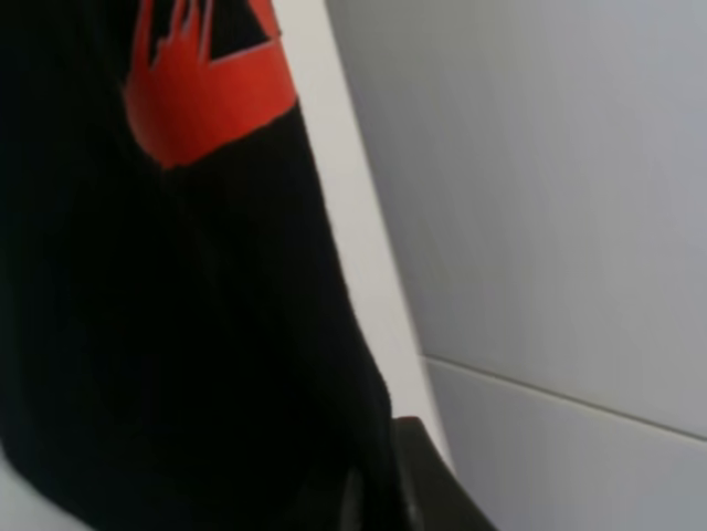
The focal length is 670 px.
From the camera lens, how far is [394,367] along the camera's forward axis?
1.904ft

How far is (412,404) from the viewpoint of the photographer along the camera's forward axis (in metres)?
0.605

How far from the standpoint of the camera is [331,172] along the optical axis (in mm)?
496
